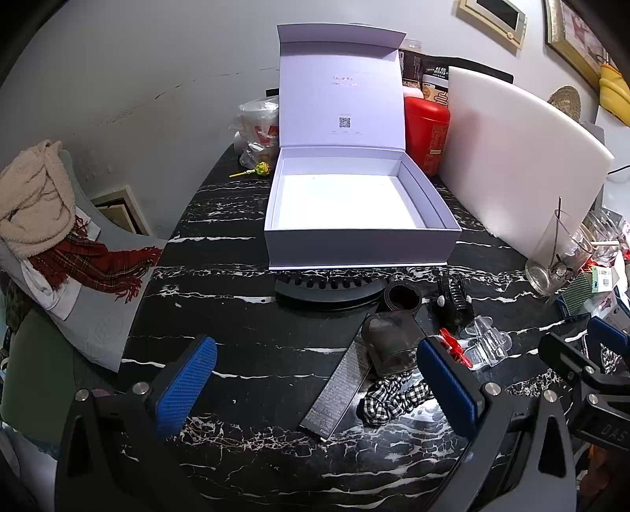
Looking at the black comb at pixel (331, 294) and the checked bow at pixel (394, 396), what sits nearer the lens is the checked bow.
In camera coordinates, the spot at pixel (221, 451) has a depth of 14.7 cm.
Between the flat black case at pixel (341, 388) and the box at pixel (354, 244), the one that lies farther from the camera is the box.
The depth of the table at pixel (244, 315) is 23.7 cm.
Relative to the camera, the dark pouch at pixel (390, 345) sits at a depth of 16.1 cm.
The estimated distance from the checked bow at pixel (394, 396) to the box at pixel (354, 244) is 15.4 cm.
